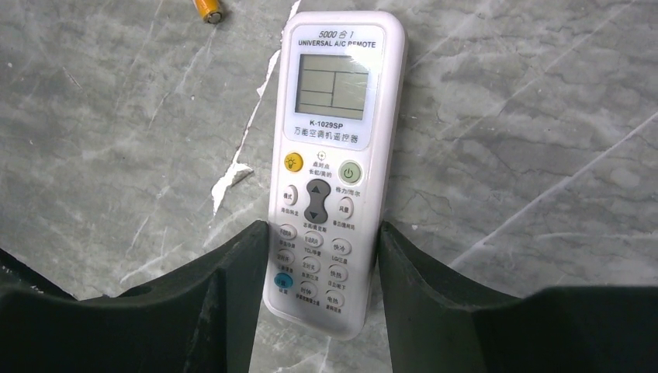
The range from the camera to pixel (262, 259) is 0.126 meters.
Of pixel (411, 265) and pixel (307, 148), nearest the camera position is pixel (411, 265).
The vector from pixel (316, 152) to pixel (428, 118) has a length of 0.052 meters.
By my estimate, pixel (316, 152) is 0.132 meters from the camera.
Pixel (411, 265) and pixel (568, 169) sit about 0.090 meters from each other.
distance from pixel (307, 148) to pixel (441, 48) is roughly 0.069 meters
Along the camera's viewing axis, pixel (568, 169) is 0.135 meters out.
From where the picture was taken, pixel (441, 48) is about 0.138 meters away.
